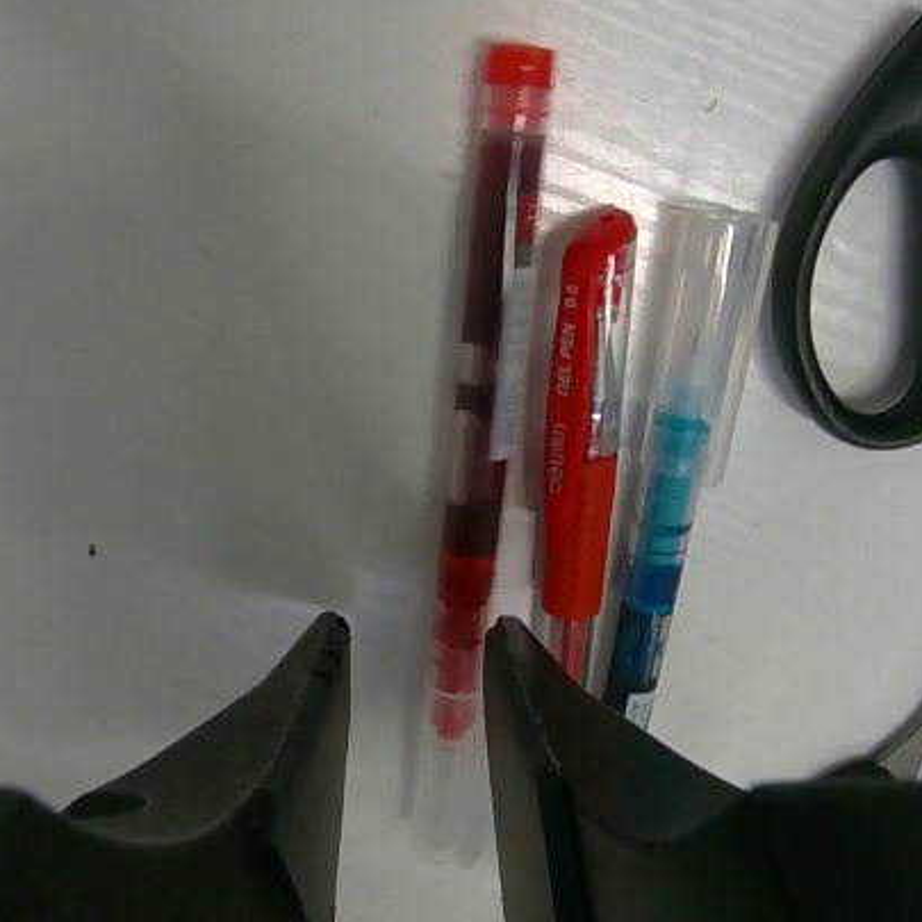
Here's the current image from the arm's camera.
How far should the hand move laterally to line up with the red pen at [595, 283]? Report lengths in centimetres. Right by 2.6 cm
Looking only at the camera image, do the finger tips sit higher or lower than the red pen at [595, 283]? Lower
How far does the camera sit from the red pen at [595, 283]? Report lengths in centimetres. About 12.7 cm
